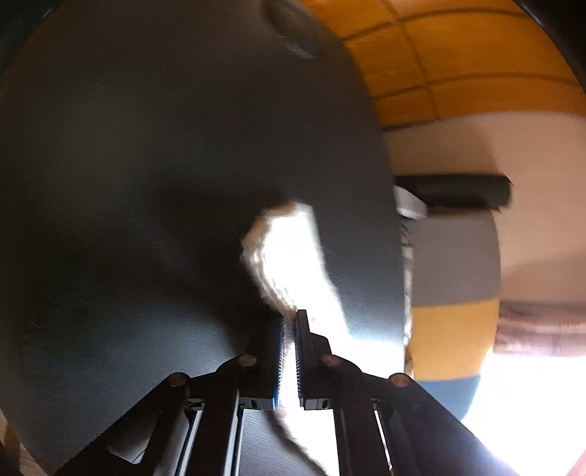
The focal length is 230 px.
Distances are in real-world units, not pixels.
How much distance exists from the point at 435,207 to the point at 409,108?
496 mm

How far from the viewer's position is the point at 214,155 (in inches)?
4.90

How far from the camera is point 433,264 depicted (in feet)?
2.656

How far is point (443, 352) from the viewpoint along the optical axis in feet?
2.530

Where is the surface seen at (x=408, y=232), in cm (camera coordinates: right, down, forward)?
(49.7, -8.1, 83.5)

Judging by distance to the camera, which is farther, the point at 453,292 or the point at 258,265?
the point at 453,292

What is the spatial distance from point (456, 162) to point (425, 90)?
460mm

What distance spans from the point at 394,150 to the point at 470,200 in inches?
21.30

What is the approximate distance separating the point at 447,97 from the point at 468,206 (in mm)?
509

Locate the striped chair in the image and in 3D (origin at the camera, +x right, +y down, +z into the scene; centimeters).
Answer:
[454, 293], at (71.2, 17.8, 76.0)

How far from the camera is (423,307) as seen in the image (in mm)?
831

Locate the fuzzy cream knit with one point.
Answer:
(289, 257)

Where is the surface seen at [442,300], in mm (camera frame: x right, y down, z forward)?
(662, 207, 787)

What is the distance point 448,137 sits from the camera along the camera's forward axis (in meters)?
0.885

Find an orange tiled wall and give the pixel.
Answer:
[457,62]

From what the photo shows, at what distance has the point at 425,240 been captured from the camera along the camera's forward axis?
82.6 centimetres

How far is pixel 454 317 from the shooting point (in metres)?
0.756

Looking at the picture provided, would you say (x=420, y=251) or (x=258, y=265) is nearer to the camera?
(x=258, y=265)

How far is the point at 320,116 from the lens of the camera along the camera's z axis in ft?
0.727
